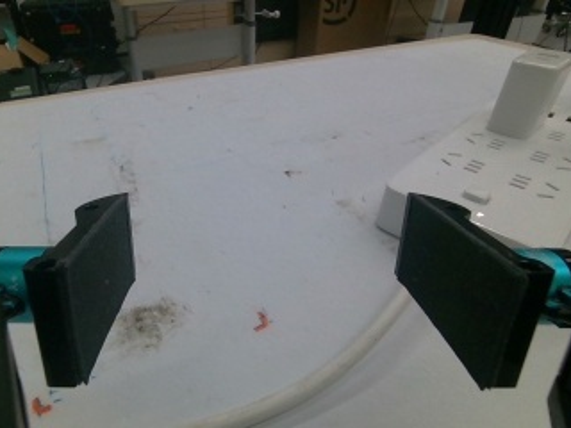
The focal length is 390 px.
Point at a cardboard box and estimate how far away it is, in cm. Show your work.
Position in the image: (343, 24)
Edge pixels: (298, 27), (386, 27)
Size in the image = 386 - 298 = 88 px
Real size ≈ 58.2 cm
Distance from the camera = focal length × real size / size in the image = 390 × 58.2 / 88 = 257.9 cm
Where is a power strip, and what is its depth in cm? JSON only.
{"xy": [520, 181], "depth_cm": 22.2}
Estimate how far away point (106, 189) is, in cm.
27.6
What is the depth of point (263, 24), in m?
2.591
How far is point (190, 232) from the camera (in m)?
0.236
